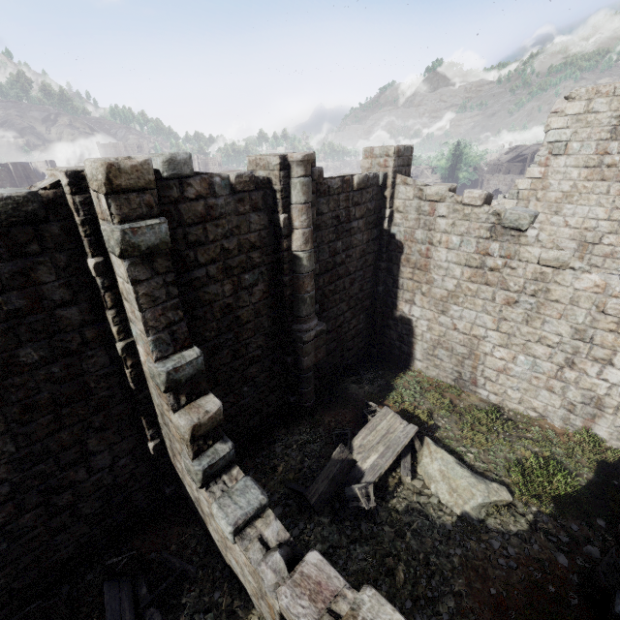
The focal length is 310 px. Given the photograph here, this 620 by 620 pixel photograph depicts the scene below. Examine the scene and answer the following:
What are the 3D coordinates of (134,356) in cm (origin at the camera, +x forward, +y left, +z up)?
(627, 355, -95)

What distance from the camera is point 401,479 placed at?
843 cm

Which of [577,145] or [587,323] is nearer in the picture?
[587,323]

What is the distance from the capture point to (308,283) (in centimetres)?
886

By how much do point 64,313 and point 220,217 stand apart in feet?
11.5

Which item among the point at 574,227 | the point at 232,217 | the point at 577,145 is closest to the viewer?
the point at 232,217

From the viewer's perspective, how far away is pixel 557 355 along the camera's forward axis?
9.14 meters

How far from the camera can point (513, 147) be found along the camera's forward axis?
205ft

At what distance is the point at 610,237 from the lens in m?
11.0

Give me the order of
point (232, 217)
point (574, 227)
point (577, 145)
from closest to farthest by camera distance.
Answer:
point (232, 217)
point (577, 145)
point (574, 227)

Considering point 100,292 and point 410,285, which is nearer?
point 100,292

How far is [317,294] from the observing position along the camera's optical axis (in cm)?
1025

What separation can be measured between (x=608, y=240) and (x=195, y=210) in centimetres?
1380

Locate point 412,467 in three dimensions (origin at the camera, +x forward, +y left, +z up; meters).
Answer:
(8.79, -2.90, -4.46)

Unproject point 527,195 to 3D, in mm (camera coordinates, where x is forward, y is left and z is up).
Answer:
(12586, -8830, 4661)

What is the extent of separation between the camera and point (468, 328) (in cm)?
1074

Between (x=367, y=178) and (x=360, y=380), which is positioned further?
(x=360, y=380)

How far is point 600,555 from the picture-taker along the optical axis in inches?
258

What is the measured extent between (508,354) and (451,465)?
4197 mm

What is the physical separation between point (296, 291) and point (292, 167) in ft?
10.6

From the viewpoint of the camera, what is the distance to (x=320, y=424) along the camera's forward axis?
10508mm

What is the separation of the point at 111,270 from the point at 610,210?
15180 millimetres

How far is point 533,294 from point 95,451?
38.9 ft
